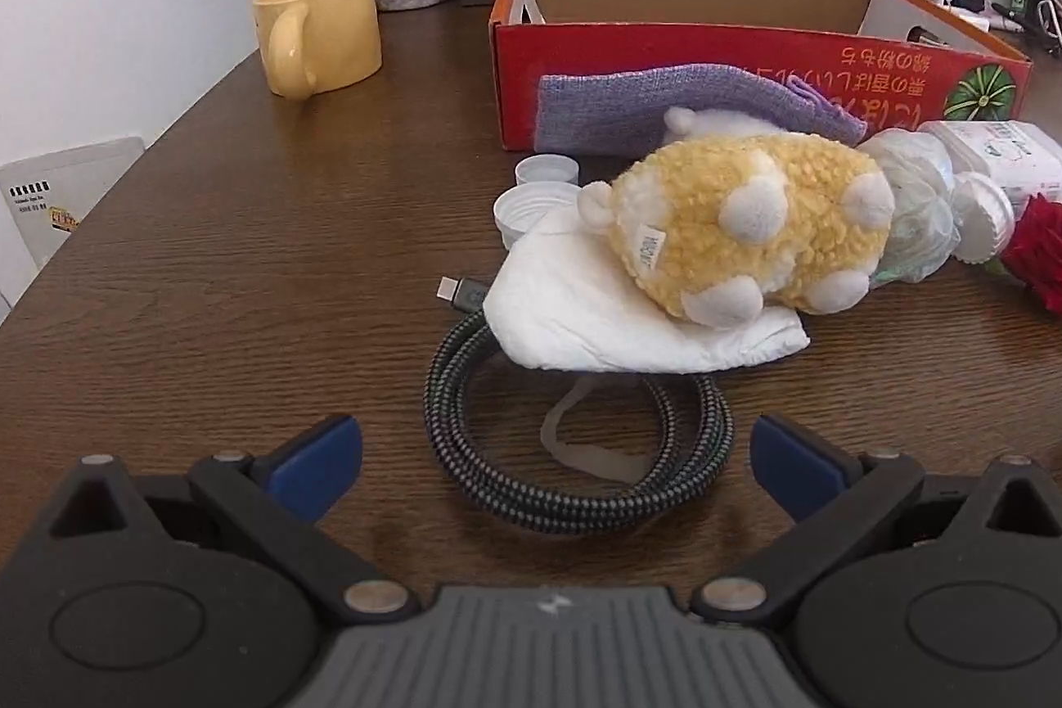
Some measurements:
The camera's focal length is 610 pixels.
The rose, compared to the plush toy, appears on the right side in the image.
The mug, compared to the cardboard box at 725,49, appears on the left side in the image.
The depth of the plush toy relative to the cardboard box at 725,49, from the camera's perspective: closer.
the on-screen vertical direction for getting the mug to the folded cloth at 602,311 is down
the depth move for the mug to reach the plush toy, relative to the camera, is closer
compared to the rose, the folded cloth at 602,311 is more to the left in this shot.
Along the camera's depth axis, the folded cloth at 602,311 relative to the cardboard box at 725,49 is closer.
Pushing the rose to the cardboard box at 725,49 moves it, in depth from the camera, farther
